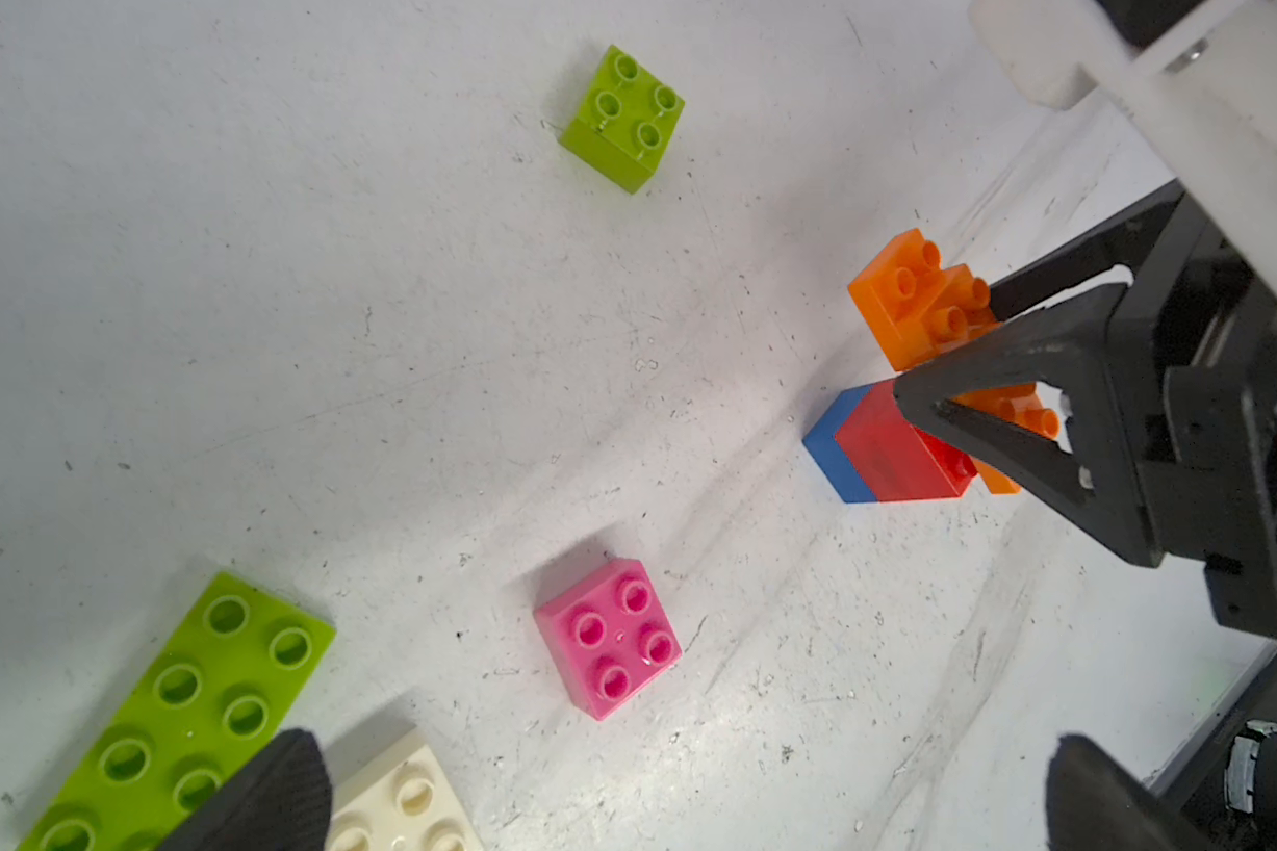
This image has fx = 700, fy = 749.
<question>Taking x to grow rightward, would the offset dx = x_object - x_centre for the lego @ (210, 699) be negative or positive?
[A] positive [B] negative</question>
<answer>[B] negative</answer>
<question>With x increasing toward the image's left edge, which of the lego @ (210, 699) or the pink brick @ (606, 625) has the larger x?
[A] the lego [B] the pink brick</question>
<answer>[A] the lego</answer>
